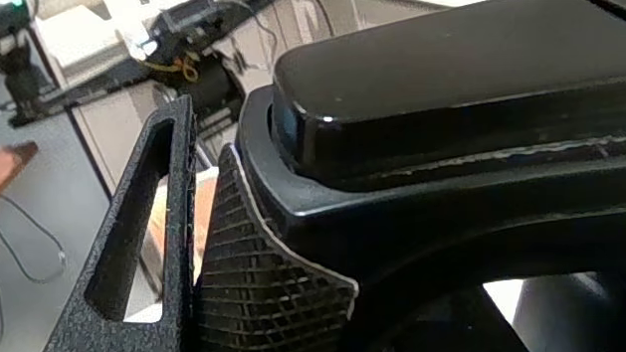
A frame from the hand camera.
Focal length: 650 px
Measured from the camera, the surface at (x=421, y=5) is 4.2 feet away.
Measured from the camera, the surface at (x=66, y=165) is 5.3 feet away.
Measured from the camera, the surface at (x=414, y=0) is 4.2 feet away.
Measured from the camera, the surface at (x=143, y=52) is 4.5 feet away.
